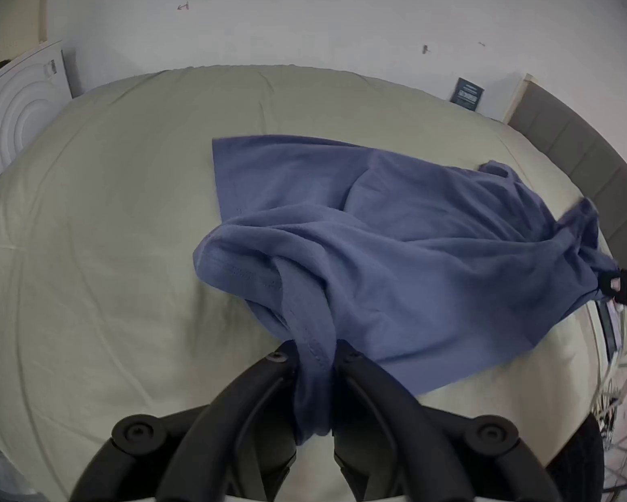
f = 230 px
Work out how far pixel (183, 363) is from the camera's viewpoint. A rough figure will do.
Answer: approx. 6 inches
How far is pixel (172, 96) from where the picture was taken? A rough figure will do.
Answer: approx. 16 inches
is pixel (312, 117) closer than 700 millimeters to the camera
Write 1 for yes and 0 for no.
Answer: 1
